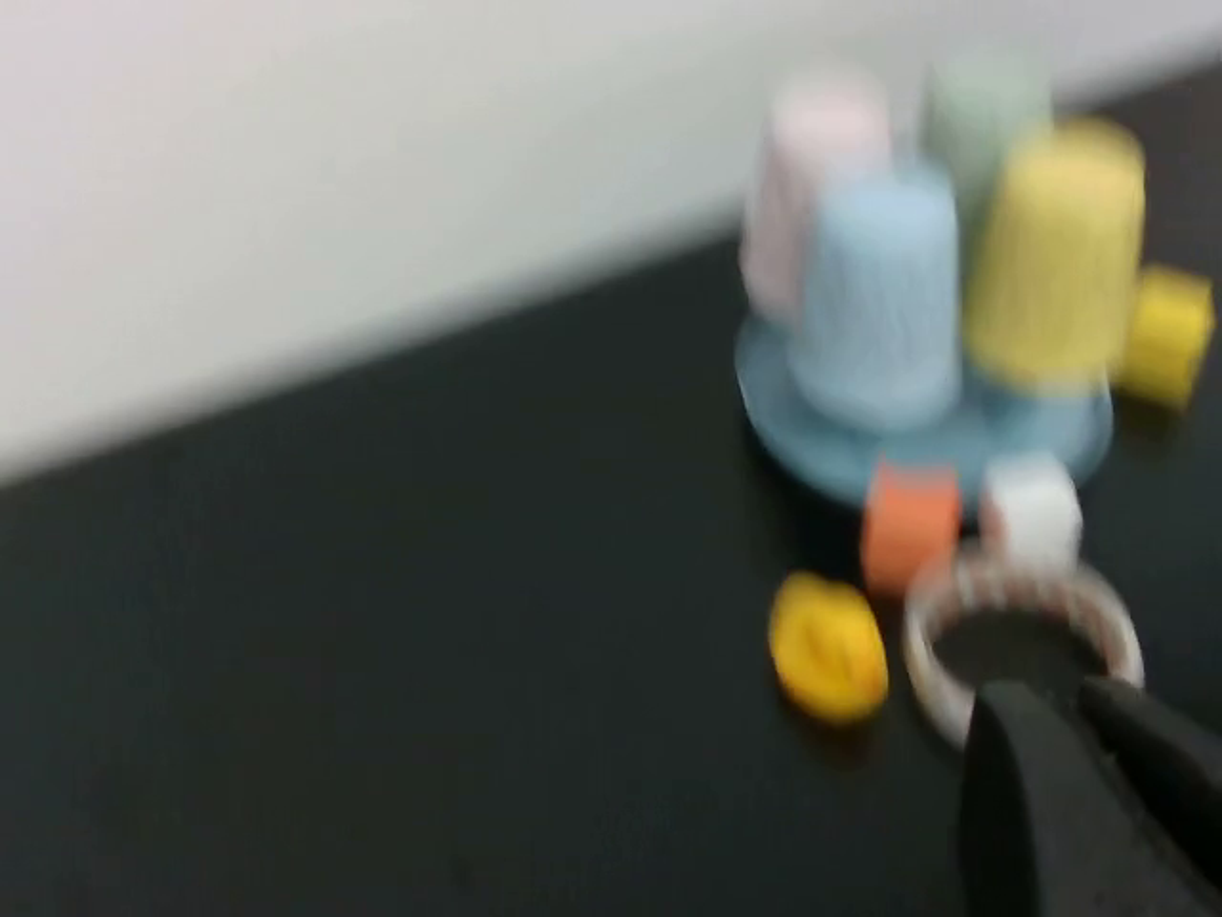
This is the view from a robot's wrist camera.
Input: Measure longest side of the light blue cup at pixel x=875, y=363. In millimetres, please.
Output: 115mm.
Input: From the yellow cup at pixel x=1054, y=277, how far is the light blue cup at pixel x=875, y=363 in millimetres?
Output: 82mm.
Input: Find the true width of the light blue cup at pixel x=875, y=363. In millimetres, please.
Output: 67mm.
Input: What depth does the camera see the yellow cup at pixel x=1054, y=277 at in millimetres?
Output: 500mm.
